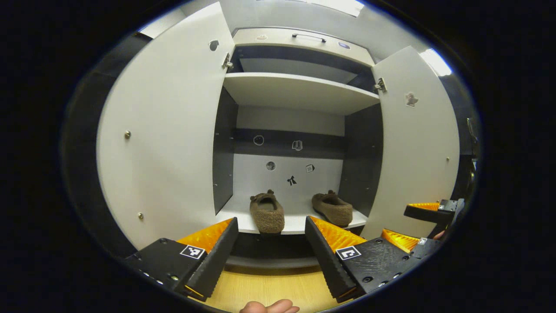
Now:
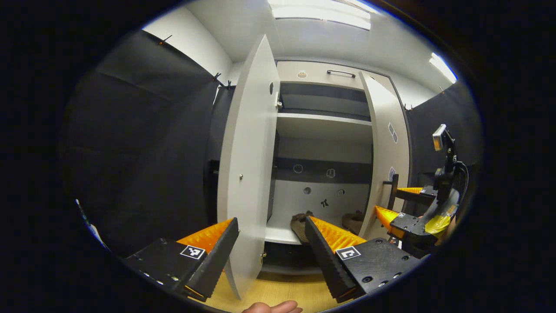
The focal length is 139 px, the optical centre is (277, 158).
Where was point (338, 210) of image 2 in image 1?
[307, 189]
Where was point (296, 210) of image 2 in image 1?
[256, 189]
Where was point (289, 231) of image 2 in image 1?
[248, 216]
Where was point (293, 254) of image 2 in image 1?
[261, 241]
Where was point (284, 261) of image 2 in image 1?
[250, 250]
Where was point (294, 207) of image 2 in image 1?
[255, 186]
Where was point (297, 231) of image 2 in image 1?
[254, 215]
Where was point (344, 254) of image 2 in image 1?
on the gripper
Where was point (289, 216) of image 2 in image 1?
[248, 197]
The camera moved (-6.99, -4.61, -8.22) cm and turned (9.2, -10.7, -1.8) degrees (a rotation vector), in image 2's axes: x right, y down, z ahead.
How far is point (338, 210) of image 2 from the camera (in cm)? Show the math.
Match in image 1: (307, 189)
Lens distortion: too large to triangulate
Estimated depth ≈ 61.0 cm
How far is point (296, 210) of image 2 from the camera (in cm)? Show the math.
Match in image 1: (256, 189)
Lens distortion: too large to triangulate
Estimated depth ≈ 64.0 cm
